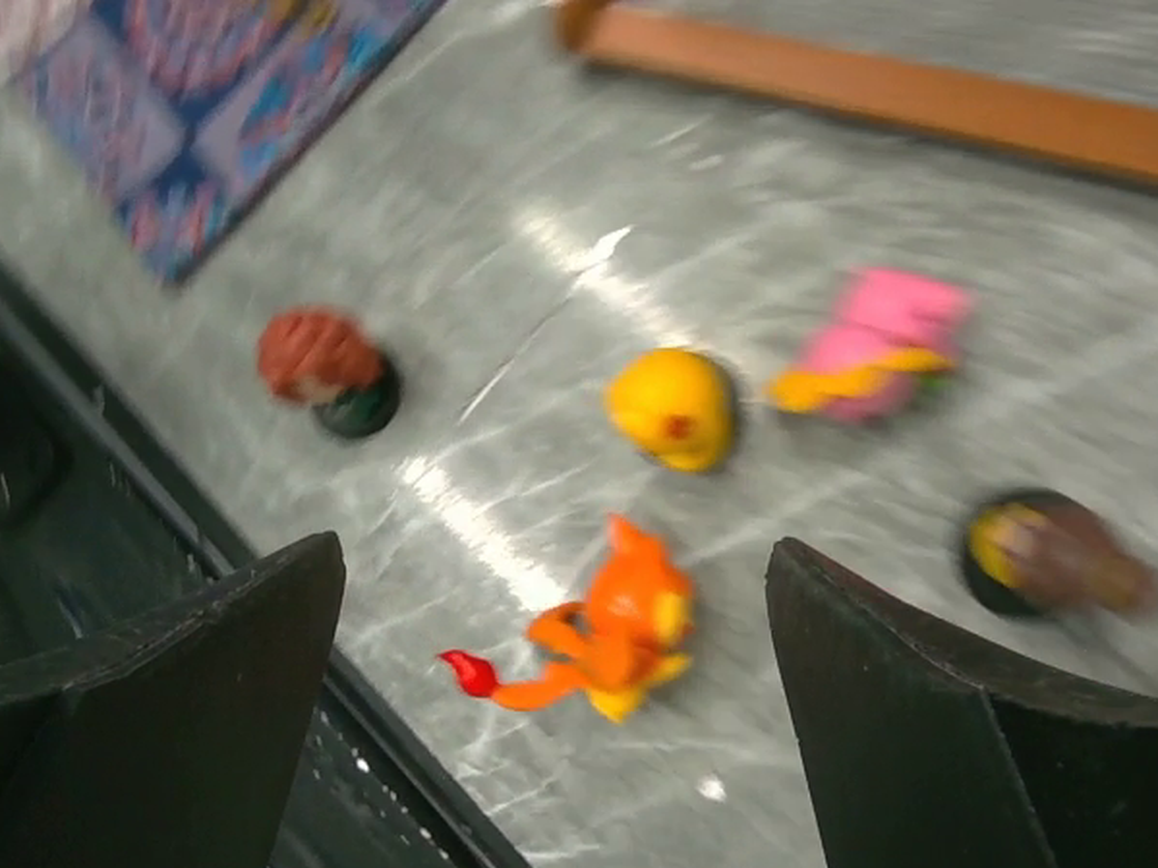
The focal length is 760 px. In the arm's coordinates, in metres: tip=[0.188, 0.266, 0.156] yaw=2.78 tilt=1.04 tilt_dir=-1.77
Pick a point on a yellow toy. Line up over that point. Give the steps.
Yellow toy: pixel (669, 401)
Where the gripper would land: (656, 562)
Offset right in the picture ~ 0.010 m
Offset up in the picture ~ 0.051 m
Picture right, in the arm's axes = (cos(yaw), sin(yaw)) = (cos(2.78), sin(2.78)) = (-0.935, 0.354)
Picture up, in the arm's axes = (-sin(yaw), cos(yaw)) = (-0.354, -0.935)
Move = offset right * picture right + offset up * picture up = 0.010 * (-0.935, 0.354) + 0.051 * (-0.354, -0.935) = (-0.027, -0.044) m
New position = tip + move = (0.188, 0.266) + (-0.027, -0.044) = (0.161, 0.222) m
Length of the move = sqrt((-0.027)**2 + (-0.044)**2) = 0.052 m
Lined up before the move (within 0.02 m)? 0.052 >= 0.02, so no
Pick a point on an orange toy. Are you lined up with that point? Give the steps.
Orange toy: pixel (635, 609)
Where the gripper would land: (656, 562)
Offset right in the picture ~ -0.007 m
Offset up in the picture ~ -0.016 m
Picture right, in the arm's axes = (cos(yaw), sin(yaw)) = (cos(2.78), sin(2.78)) = (-0.935, 0.354)
Picture up, in the arm's axes = (-sin(yaw), cos(yaw)) = (-0.354, -0.935)
Move = offset right * picture right + offset up * picture up = -0.007 * (-0.935, 0.354) + (-0.016) * (-0.354, -0.935) = (0.012, 0.012) m
New position = tip + move = (0.188, 0.266) + (0.012, 0.012) = (0.200, 0.278) m
Length of the move = sqrt(0.012**2 + 0.012**2) = 0.017 m
Lined up (within 0.02 m)? 0.017 < 0.02, so yes
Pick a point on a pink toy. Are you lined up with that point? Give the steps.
Pink toy: pixel (859, 372)
Where the gripper would land: (656, 562)
Offset right in the picture ~ 0.068 m
Offset up in the picture ~ 0.058 m
Picture right, in the arm's axes = (cos(yaw), sin(yaw)) = (cos(2.78), sin(2.78)) = (-0.935, 0.354)
Picture up, in the arm's axes = (-sin(yaw), cos(yaw)) = (-0.354, -0.935)
Move = offset right * picture right + offset up * picture up = 0.068 * (-0.935, 0.354) + 0.058 * (-0.354, -0.935) = (-0.084, -0.030) m
New position = tip + move = (0.188, 0.266) + (-0.084, -0.030) = (0.104, 0.236) m
Length of the move = sqrt((-0.084)**2 + (-0.030)**2) = 0.089 m
Lined up (within 0.02 m)? 0.089 >= 0.02, so no
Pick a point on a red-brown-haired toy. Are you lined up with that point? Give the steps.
Red-brown-haired toy: pixel (318, 358)
Where the gripper would land: (656, 562)
Offset right in the picture ~ -0.123 m
Offset up in the picture ~ 0.076 m
Picture right, in the arm's axes = (cos(yaw), sin(yaw)) = (cos(2.78), sin(2.78)) = (-0.935, 0.354)
Picture up, in the arm's axes = (-sin(yaw), cos(yaw)) = (-0.354, -0.935)
Move = offset right * picture right + offset up * picture up = -0.123 * (-0.935, 0.354) + 0.076 * (-0.354, -0.935) = (0.088, -0.115) m
New position = tip + move = (0.188, 0.266) + (0.088, -0.115) = (0.276, 0.151) m
Length of the move = sqrt(0.088**2 + (-0.115)**2) = 0.145 m
Lined up (within 0.02 m)? 0.145 >= 0.02, so no
